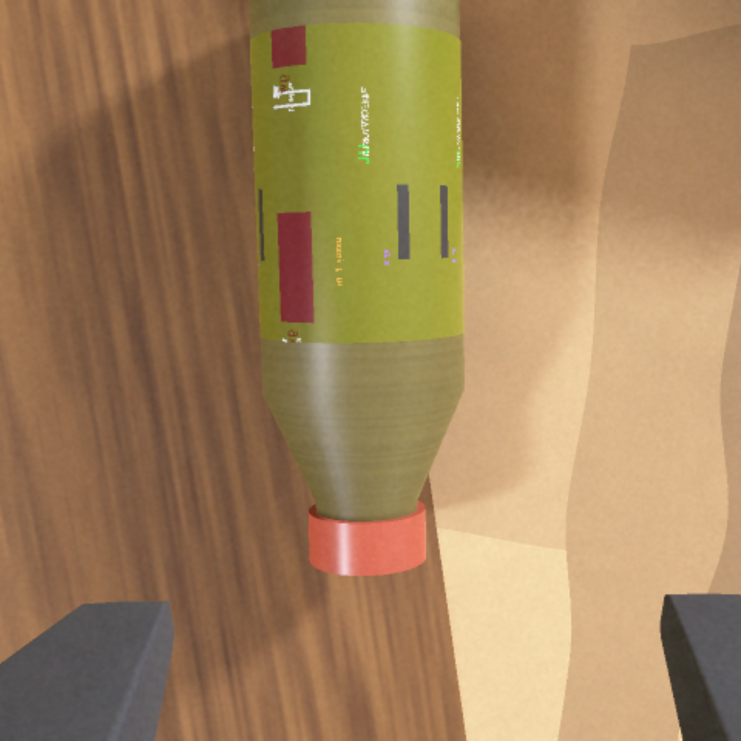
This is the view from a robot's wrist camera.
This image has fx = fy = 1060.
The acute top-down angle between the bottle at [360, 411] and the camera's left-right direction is 89 degrees.
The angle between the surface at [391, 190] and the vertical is 69 degrees.
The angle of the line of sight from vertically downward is 8 degrees.
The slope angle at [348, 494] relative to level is 27 degrees.
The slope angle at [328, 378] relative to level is 14 degrees.
